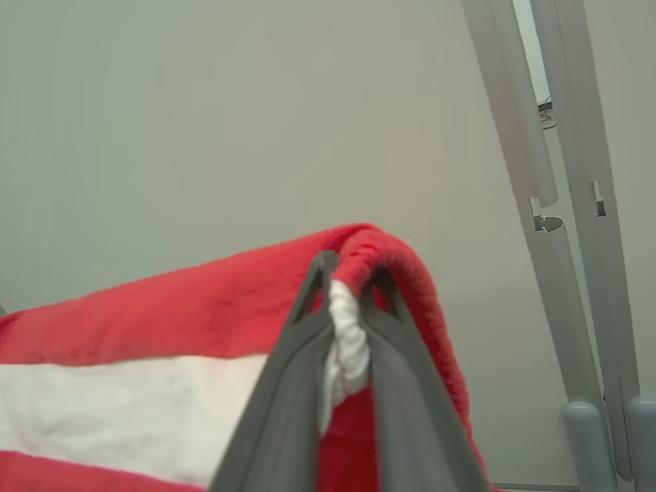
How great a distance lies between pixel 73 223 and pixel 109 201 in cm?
9.3

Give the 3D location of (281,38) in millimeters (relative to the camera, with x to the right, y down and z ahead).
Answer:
(-42, -188, 367)

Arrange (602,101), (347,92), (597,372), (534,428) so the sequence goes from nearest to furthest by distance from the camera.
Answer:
(602,101), (347,92), (597,372), (534,428)

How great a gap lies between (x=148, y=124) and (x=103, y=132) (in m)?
0.073

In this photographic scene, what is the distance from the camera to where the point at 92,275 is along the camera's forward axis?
639mm

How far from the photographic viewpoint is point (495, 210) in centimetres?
38.2

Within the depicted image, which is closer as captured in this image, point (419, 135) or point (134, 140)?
point (419, 135)

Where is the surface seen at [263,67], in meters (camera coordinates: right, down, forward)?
(-0.060, -0.169, 0.386)

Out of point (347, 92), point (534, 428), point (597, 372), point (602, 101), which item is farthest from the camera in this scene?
point (534, 428)

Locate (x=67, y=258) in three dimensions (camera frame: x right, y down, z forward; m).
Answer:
(-0.401, 0.020, 0.640)

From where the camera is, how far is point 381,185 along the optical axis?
1.334 feet

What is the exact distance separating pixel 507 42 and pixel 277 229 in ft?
0.960

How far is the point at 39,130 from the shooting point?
1.723 ft

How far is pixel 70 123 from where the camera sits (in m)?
0.502

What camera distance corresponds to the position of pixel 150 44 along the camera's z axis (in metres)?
0.412

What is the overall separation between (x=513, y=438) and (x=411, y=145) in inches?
15.21

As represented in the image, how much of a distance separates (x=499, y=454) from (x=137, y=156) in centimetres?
58.3

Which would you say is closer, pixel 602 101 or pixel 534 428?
pixel 602 101

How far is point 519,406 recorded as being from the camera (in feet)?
1.592

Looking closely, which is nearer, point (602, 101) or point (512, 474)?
point (602, 101)

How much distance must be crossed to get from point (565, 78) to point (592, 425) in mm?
381

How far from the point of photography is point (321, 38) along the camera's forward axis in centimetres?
35.6

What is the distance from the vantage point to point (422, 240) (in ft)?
1.383
